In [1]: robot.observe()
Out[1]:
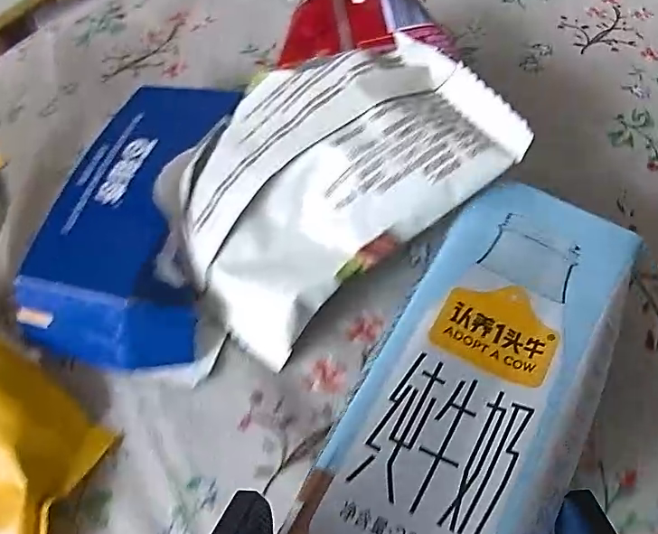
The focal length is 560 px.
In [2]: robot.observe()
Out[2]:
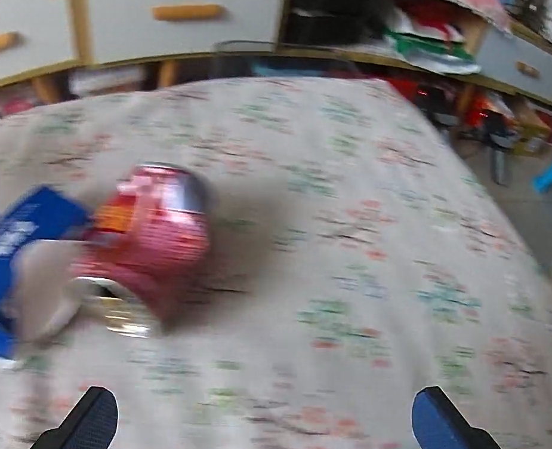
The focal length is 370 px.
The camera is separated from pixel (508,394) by 7 inches.
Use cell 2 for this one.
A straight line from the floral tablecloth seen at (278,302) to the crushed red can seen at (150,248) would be 3 inches long.
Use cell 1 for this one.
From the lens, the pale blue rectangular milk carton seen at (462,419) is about 4 inches away.
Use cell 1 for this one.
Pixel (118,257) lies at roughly 6 inches from the camera.
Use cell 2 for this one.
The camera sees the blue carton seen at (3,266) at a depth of 6 inches.
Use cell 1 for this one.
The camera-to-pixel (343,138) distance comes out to 5 inches.
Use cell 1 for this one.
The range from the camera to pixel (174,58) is 9 inches.
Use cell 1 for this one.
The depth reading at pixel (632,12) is 9 inches.
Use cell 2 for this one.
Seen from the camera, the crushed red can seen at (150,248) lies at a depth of 7 inches.
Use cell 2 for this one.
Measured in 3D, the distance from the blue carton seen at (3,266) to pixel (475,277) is 12 inches.
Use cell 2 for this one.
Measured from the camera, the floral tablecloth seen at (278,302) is 8 inches away.
